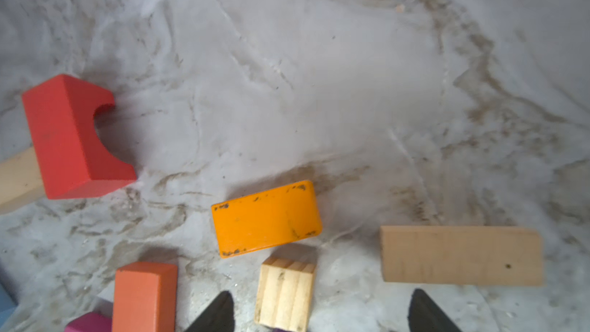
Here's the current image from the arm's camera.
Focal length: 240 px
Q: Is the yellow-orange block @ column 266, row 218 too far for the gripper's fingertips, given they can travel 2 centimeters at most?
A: Yes.
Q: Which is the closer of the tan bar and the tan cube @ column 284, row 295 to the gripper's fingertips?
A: The tan cube.
